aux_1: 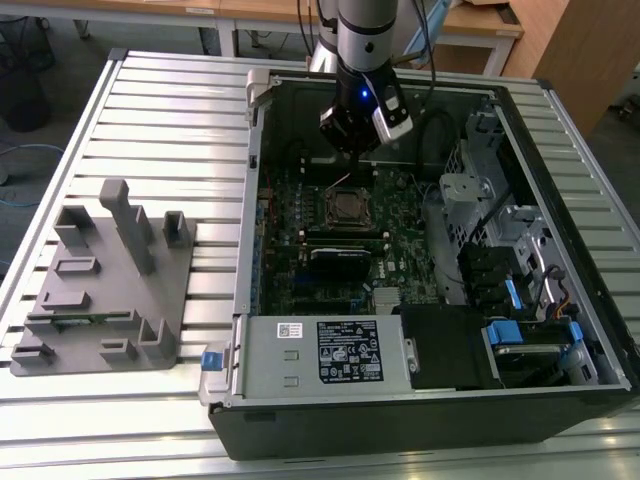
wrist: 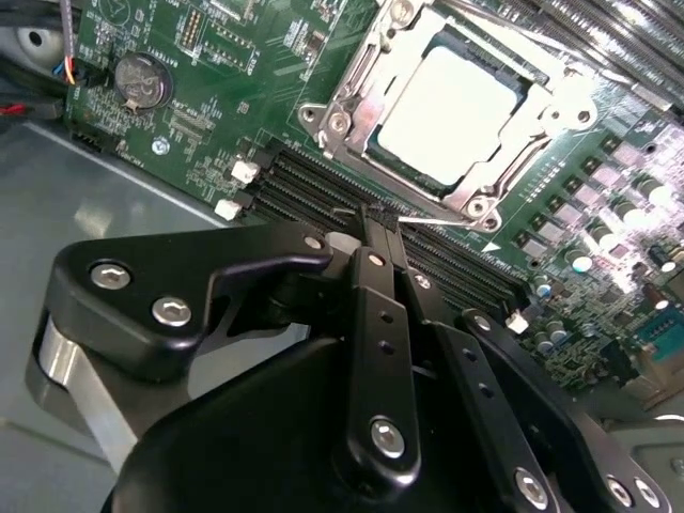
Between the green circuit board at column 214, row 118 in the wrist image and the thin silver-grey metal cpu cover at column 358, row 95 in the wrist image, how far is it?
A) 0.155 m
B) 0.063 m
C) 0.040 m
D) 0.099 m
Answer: B
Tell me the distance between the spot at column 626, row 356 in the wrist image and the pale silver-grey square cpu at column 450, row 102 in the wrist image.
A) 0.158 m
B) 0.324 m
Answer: A
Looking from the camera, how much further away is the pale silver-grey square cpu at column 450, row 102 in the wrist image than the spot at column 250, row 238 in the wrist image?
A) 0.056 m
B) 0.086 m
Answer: A
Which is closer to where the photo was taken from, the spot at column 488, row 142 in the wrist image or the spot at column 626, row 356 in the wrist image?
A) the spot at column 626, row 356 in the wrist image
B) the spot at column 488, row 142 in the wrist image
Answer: B
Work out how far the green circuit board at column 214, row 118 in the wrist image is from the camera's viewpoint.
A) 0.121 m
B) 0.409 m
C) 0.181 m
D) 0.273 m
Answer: C
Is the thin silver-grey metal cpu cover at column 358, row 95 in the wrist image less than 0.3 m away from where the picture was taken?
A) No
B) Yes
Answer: B
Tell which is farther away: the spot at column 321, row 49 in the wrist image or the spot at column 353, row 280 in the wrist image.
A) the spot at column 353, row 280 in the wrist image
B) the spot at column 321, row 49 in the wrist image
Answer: B
